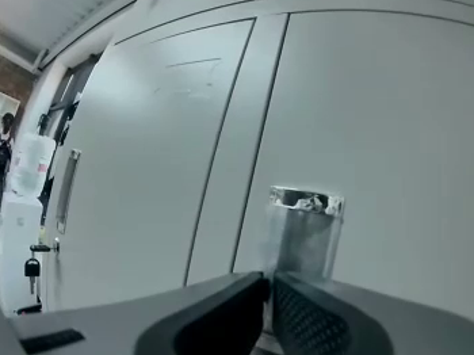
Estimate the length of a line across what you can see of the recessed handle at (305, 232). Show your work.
Physical span ≈ 3.9 cm
Edge pixels: (268, 229), (339, 235)
Span in pixels = √((339 − 268)² + (235 − 229)²) = 71 px
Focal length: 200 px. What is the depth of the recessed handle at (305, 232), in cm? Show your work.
Distance = focal length × physical span ÷ span in pixels = 200 × 3.9 ÷ 71 = 11.0 cm
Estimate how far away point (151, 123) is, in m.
0.166
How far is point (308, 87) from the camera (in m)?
0.127
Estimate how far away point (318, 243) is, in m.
0.102
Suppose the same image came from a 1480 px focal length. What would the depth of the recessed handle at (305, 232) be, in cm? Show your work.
Distance = focal length × physical span ÷ span in pixels = 1480 × 3.9 ÷ 71 = 81.3 cm
